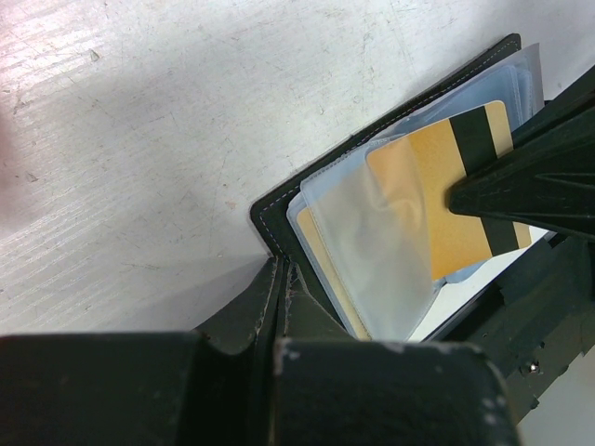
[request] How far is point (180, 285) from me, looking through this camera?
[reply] ~13.5 cm.
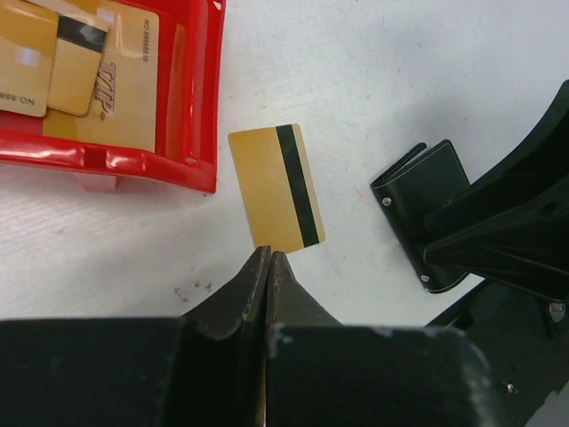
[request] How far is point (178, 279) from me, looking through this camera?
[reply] ~20.4 cm.
